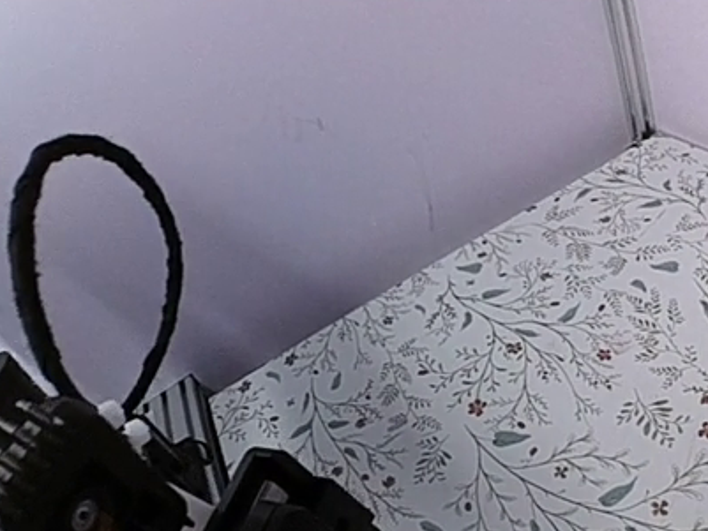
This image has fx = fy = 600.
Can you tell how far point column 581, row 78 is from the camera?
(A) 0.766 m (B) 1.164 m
A

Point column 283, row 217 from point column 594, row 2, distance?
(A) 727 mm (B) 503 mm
B

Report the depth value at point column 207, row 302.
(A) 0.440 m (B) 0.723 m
B

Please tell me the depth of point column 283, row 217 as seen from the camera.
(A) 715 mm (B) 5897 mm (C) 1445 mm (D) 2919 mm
A

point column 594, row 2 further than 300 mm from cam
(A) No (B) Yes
B

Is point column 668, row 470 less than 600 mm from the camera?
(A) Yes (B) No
A

